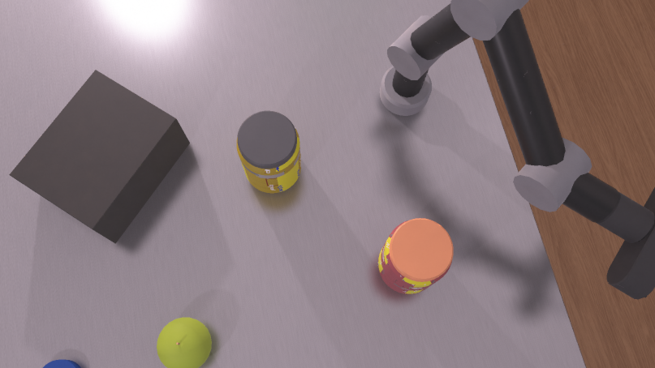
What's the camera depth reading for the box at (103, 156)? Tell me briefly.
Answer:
Looks like 0.783 metres.
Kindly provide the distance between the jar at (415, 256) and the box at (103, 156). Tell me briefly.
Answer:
It's about 0.428 metres.
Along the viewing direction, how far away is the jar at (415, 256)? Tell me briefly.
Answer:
Roughly 0.724 metres.
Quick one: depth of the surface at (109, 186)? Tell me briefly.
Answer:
I'd say 0.771 metres.
